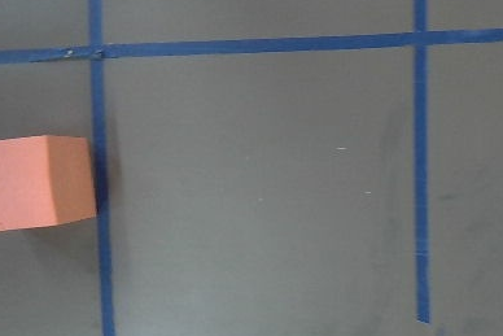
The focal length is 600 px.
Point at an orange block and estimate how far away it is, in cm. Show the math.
Position in the image: (23, 182)
Edge pixels: (22, 137), (33, 227)
Size in the image = √((33 - 22)² + (227 - 137)²) = 91 px
True size ≈ 6.0 cm
Distance from the camera = focal length · true size / size in the image = 600 · 6.0 / 91 = 39.6 cm
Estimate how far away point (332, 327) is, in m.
0.464
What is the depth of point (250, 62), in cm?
44.8
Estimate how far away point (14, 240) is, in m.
0.463
